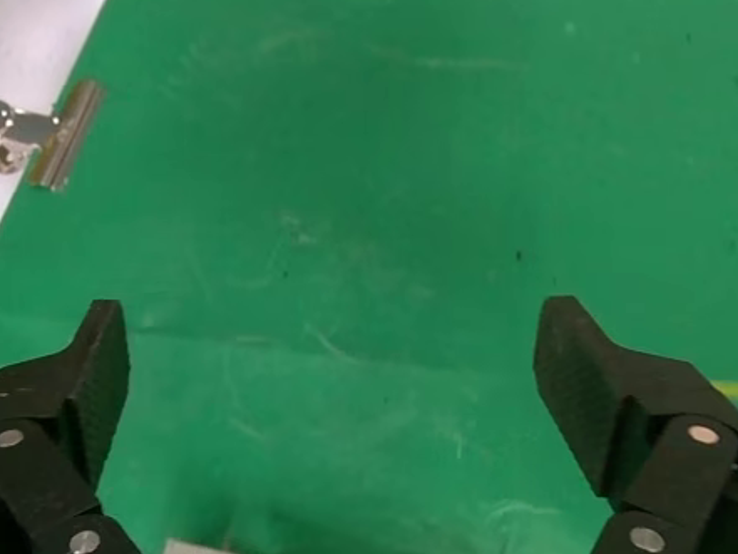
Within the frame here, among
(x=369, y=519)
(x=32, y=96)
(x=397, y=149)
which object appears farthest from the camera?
(x=32, y=96)

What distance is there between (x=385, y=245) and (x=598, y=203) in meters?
0.10

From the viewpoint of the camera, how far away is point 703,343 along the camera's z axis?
326 mm

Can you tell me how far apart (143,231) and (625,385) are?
0.864 feet

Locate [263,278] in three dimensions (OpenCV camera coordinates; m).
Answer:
(-0.049, 0.001, 0.331)

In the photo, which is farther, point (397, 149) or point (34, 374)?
point (397, 149)

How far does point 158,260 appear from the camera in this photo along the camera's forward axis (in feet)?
1.09

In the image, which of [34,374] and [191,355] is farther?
[191,355]

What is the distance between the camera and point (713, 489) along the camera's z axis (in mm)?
102

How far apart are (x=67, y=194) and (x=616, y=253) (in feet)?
0.87

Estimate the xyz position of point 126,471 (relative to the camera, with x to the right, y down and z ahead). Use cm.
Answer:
(-9.7, 7.8, 28.2)

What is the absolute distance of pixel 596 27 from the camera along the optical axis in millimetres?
426

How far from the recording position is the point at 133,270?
329 mm

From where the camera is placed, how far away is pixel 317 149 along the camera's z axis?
371 mm

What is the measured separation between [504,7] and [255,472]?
301 millimetres

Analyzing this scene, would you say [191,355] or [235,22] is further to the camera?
[235,22]

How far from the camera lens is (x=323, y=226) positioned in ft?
1.14

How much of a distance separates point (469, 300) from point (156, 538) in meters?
0.17

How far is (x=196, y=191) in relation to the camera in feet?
1.16

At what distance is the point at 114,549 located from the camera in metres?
0.09

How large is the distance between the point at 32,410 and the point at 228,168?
261mm

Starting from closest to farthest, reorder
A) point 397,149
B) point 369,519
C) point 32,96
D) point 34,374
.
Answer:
point 34,374
point 369,519
point 397,149
point 32,96

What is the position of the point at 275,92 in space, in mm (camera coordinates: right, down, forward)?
(-52, -99, 391)
